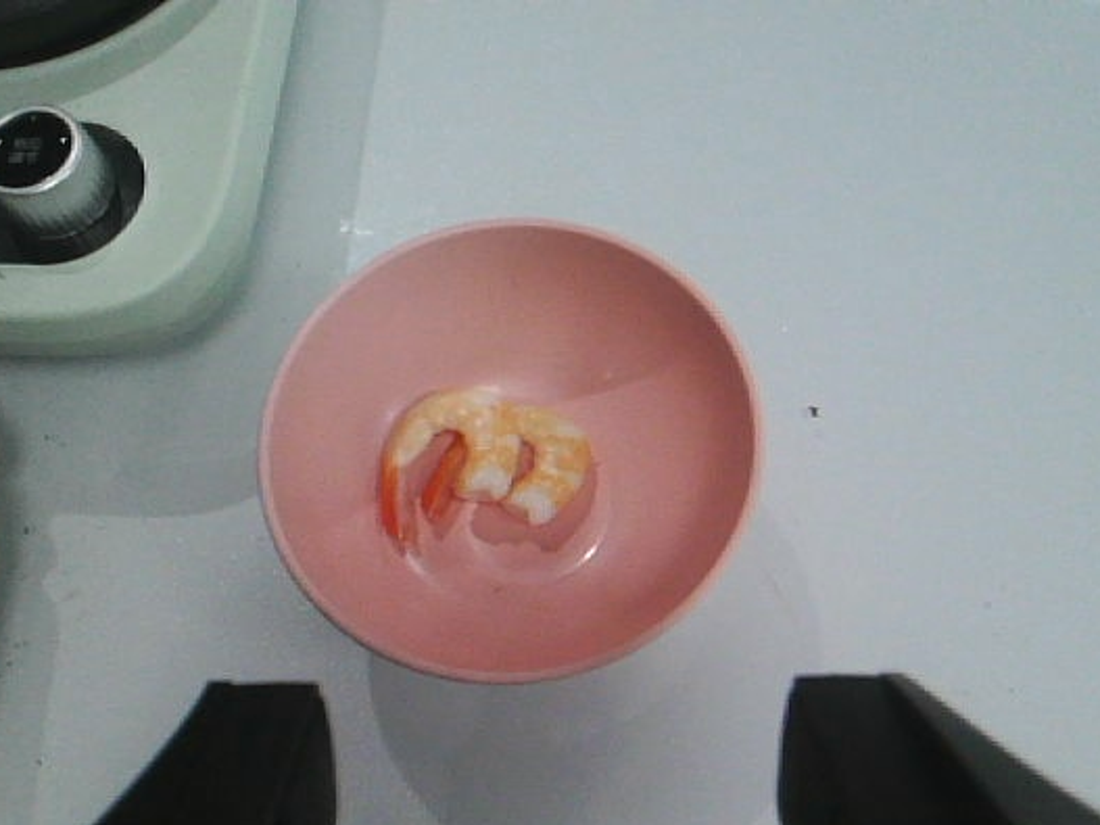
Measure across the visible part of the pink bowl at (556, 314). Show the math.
Real span ≈ 13.3 cm
Edges: (261, 452), (760, 452)
Span in pixels = 760 - 261 = 499 px
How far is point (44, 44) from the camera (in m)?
0.327
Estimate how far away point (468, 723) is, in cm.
30.5
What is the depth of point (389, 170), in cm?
38.2
